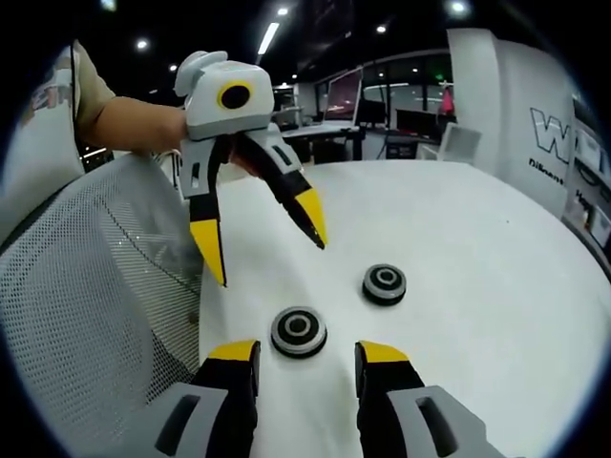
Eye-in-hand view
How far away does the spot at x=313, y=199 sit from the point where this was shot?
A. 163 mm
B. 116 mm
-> A. 163 mm
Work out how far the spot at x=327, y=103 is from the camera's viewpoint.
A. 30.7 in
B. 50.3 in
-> A. 30.7 in
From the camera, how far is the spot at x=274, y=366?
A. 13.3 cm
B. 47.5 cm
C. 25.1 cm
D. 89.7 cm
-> A. 13.3 cm
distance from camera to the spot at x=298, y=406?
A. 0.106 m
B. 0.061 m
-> A. 0.106 m
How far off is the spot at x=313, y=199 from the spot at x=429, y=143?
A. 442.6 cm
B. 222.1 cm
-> B. 222.1 cm
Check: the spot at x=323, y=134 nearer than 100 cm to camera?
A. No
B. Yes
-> B. Yes
